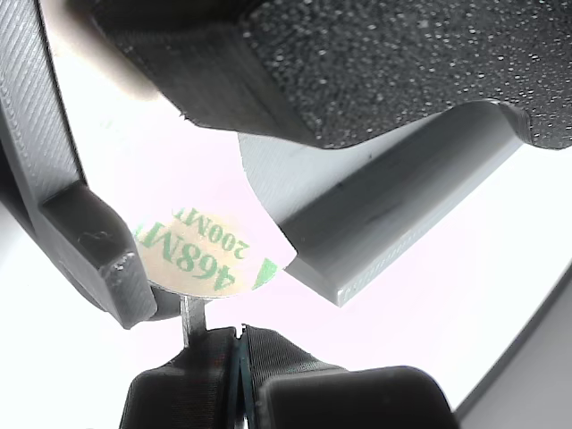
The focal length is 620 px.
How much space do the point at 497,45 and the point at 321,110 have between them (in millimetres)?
24

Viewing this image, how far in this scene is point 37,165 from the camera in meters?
0.085

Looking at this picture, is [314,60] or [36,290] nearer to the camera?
[314,60]

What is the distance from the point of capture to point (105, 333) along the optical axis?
18.3 cm

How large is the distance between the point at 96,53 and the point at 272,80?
0.101 feet

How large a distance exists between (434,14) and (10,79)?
5.7cm

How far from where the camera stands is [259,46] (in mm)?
62

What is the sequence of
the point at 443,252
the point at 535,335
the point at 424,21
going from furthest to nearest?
the point at 535,335 > the point at 443,252 > the point at 424,21

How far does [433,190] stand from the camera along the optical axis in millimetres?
146

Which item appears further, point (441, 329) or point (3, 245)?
point (441, 329)

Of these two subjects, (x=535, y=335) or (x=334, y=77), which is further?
(x=535, y=335)

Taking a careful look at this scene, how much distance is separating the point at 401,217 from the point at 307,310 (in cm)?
13.4

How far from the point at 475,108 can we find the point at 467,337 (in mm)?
341

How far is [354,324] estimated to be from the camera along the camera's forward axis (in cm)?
30.7

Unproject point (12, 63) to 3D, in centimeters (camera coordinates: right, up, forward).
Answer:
(-3.9, 2.3, 7.4)

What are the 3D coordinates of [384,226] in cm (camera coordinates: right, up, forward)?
(2.0, 0.0, 13.6)

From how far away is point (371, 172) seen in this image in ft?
0.489

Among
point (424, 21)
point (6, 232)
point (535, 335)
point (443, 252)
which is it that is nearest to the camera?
point (424, 21)

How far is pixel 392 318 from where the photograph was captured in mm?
340

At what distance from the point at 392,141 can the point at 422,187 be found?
0.054 ft

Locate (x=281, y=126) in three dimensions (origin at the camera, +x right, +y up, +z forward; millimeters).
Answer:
(-2, 13, 78)

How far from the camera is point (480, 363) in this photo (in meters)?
0.557

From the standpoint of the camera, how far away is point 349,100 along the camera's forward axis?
0.073 meters
